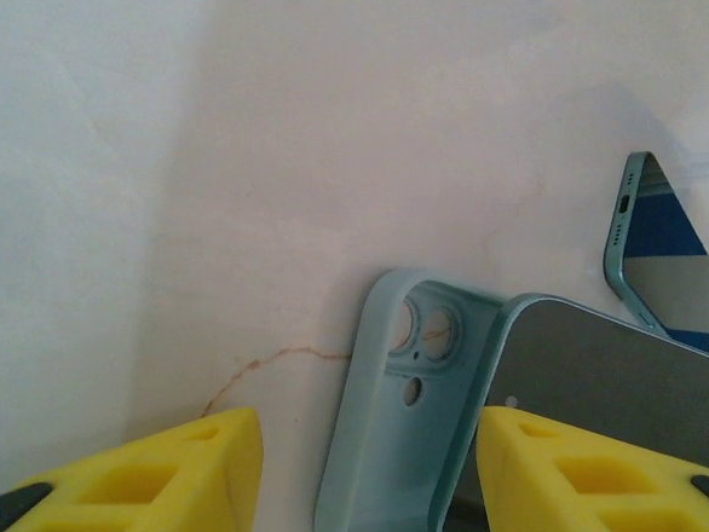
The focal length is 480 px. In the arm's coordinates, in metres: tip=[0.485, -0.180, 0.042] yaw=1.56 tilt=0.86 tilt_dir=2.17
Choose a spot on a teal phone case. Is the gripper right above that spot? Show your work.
Teal phone case: at (390, 447)
Spot straight below the gripper: (308, 408)
Offset right in the picture: about 0.024 m
Offset up in the picture: about -0.015 m
Picture right, in the arm's axes = (cos(yaw), sin(yaw)) = (cos(1.56), sin(1.56)) = (0.011, 1.000)
Picture up, in the arm's axes = (-sin(yaw), cos(yaw)) = (-1.000, 0.011)
Move = offset right * picture right + offset up * picture up = 0.024 * (0.011, 1.000) + (-0.015) * (-1.000, 0.011) = (0.015, 0.024) m
Target = tip + move = (0.485, -0.180) + (0.015, 0.024) = (0.500, -0.156) m
Distance to move = sqrt(0.015^2 + 0.024^2) = 0.028 m
Lined up (within 0.02 m)? 0.028 >= 0.02, so no
